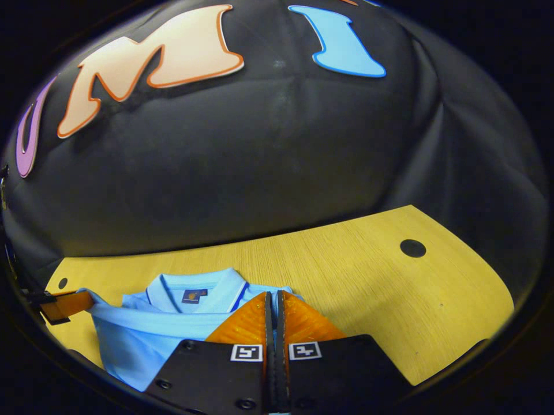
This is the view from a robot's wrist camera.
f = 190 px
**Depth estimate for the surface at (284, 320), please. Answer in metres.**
0.092

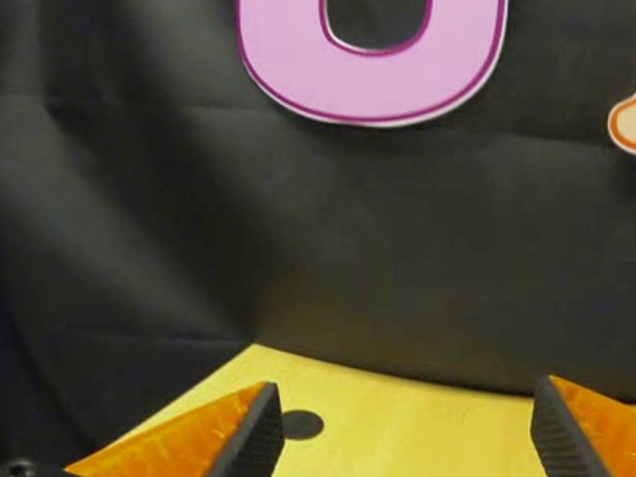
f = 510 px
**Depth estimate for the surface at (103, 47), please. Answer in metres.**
0.519

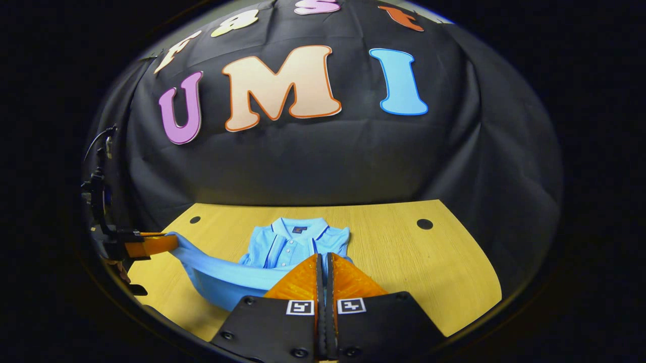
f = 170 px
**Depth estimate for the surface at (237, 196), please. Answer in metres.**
0.559

